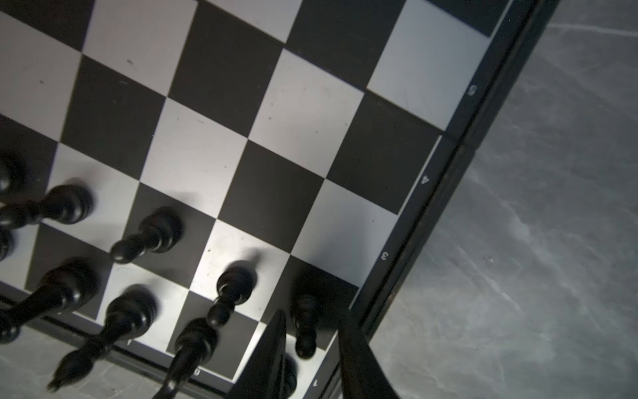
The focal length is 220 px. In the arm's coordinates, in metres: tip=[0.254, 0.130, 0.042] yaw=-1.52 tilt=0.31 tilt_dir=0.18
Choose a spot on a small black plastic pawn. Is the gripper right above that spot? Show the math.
Small black plastic pawn: at (306, 303)
Spot straight below the gripper: (308, 320)
Gap right in the image ≈ -0.001 m
Gap up in the image ≈ 0.003 m
Image right, in the arm's axes = (cos(yaw), sin(yaw)) = (cos(-1.52), sin(-1.52)) = (0.051, -0.999)
Image up, in the arm's axes = (-sin(yaw), cos(yaw)) = (0.999, 0.051)
Move = gap right × image right + gap up × image up = -0.001 × (0.051, -0.999) + 0.003 × (0.999, 0.051) = (0.003, 0.001) m
Goal = tip + move = (0.254, 0.130) + (0.003, 0.001) = (0.257, 0.131) m
Length of the move = √(0.003² + 0.001²) = 0.003 m
Lined up (within 0.02 m)? 0.003 < 0.02, so yes
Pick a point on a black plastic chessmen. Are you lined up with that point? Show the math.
Black plastic chessmen: at (152, 231)
Spot straight below the gripper: (308, 320)
Gap right in the image ≈ -0.065 m
Gap up in the image ≈ 0.035 m
Image right, in the arm's axes = (cos(yaw), sin(yaw)) = (cos(-1.52), sin(-1.52)) = (0.051, -0.999)
Image up, in the arm's axes = (-sin(yaw), cos(yaw)) = (0.999, 0.051)
Move = gap right × image right + gap up × image up = -0.065 × (0.051, -0.999) + 0.035 × (0.999, 0.051) = (0.032, 0.067) m
Goal = tip + move = (0.254, 0.130) + (0.032, 0.067) = (0.286, 0.197) m
Length of the move = √(0.032² + 0.067²) = 0.074 m
Lined up (within 0.02 m)? 0.074 ≥ 0.02, so no
